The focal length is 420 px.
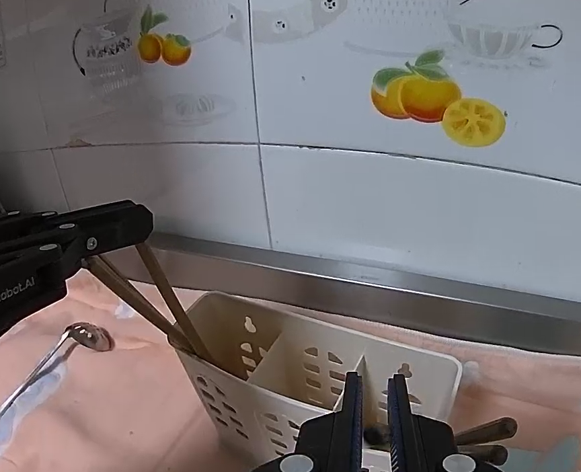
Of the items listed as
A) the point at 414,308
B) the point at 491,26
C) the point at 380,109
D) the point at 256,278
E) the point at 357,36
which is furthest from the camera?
the point at 256,278

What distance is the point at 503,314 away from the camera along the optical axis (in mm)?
307

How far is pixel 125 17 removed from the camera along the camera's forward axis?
1.113 feet

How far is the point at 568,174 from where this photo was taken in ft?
0.824

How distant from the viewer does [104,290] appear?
20.48 inches

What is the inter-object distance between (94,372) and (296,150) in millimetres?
337

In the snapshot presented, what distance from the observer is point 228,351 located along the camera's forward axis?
0.331m

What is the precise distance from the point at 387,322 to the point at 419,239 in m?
0.082

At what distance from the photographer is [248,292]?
1.355ft

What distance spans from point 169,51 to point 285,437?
1.090 feet

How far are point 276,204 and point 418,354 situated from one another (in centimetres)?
19.4

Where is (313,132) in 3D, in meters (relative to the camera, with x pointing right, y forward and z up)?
(0.017, 0.327, 0.083)

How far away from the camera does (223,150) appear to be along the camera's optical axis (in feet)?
1.223

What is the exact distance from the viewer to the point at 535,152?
256 millimetres

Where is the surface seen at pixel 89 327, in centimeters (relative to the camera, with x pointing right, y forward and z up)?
(-25.5, 46.6, -10.5)

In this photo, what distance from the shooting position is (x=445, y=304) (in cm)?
32.8

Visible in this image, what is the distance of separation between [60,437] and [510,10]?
542mm

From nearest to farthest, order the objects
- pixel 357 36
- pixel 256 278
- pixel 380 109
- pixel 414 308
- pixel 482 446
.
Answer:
pixel 482 446 < pixel 357 36 < pixel 380 109 < pixel 414 308 < pixel 256 278

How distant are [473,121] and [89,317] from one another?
0.509 meters

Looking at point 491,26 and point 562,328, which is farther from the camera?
point 562,328

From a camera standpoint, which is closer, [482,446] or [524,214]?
[482,446]

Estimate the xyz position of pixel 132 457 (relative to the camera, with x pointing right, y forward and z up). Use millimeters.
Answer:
(-162, 338, -203)

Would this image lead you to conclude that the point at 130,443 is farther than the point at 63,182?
No
